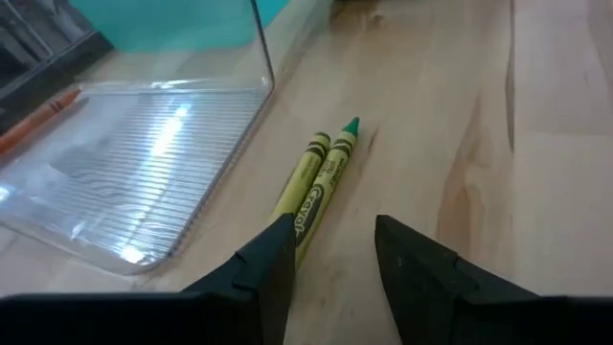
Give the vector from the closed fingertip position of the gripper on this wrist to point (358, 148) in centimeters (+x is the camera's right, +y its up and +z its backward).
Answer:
(1.2, 3.1, -2.9)

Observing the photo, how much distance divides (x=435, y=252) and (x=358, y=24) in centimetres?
18.0

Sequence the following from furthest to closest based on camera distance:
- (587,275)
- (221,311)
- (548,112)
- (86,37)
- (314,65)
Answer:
(86,37)
(314,65)
(548,112)
(587,275)
(221,311)

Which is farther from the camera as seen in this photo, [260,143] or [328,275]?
[260,143]

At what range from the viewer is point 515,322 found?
4.5 cm

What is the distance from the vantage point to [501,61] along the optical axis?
14.9cm

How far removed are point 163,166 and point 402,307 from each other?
141 millimetres

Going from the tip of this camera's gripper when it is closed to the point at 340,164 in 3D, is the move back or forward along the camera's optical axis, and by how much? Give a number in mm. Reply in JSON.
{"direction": "forward", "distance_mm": 20}

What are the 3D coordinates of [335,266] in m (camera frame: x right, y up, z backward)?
(0.009, -0.031, -0.107)

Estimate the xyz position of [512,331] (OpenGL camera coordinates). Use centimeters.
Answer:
(3.0, -2.3, -4.6)

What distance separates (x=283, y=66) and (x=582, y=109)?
155 millimetres

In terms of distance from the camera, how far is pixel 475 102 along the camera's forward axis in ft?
0.451

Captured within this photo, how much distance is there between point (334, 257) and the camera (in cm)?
10.9

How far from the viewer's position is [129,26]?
0.268 m

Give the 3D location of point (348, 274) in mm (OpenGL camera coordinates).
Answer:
(13, -33, -104)

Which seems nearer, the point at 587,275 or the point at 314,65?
the point at 587,275

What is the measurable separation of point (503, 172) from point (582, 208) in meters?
0.025

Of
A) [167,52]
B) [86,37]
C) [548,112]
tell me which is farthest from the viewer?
[86,37]

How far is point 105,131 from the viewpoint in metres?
0.210

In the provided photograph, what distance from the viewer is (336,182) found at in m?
0.127

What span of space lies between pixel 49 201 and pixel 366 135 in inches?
7.17

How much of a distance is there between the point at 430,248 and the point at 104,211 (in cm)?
15.8

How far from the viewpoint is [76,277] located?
0.136m

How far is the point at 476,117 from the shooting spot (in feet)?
0.432

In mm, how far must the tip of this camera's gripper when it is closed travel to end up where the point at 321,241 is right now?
9

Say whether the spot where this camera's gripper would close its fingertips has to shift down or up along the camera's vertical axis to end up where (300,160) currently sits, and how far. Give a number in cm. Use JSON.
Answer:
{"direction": "up", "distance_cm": 2.6}

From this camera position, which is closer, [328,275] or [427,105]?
[328,275]
